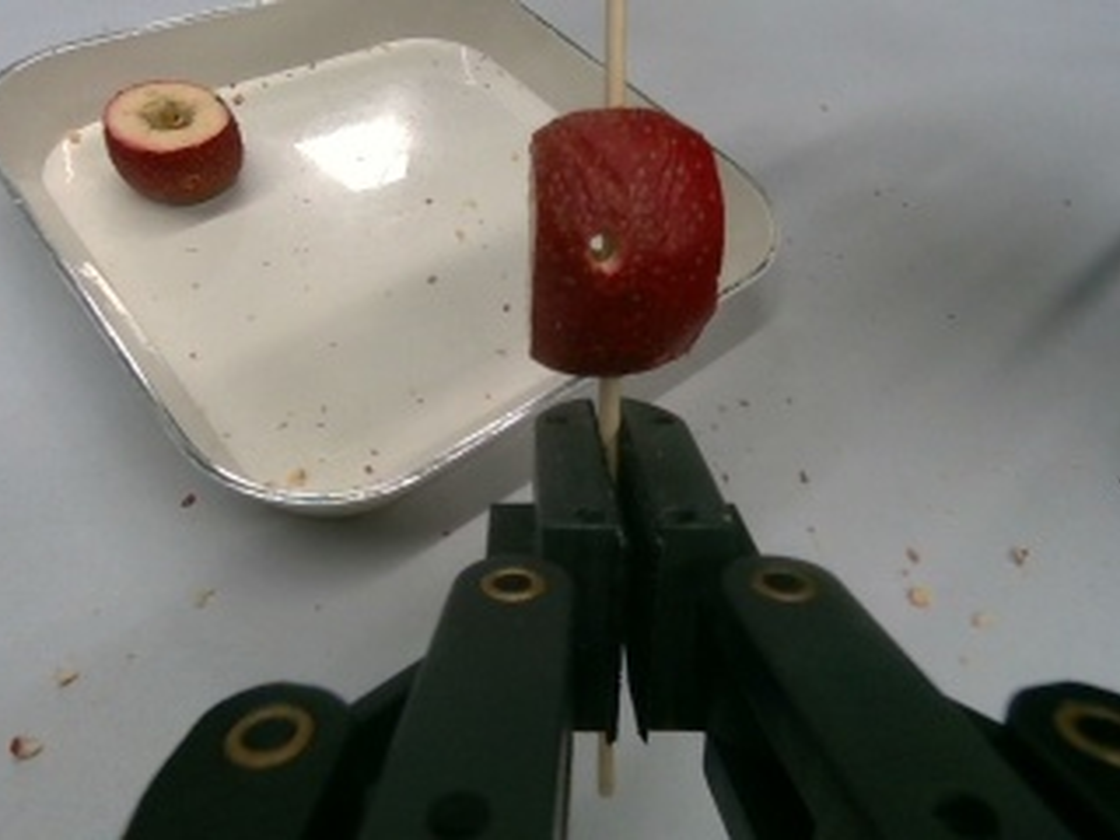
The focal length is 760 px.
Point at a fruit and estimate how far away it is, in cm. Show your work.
Location: (624, 243)
Edges: (628, 110), (628, 372)
Span in pixels = 372 - 110 = 262 px
Physical span: about 2.8 cm
Depth = focal length * physical span / span in pixels = 760 * 2.8 / 262 = 8.1 cm
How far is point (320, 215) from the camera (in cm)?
18.6
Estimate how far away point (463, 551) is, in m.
0.14
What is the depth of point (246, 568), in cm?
13.6
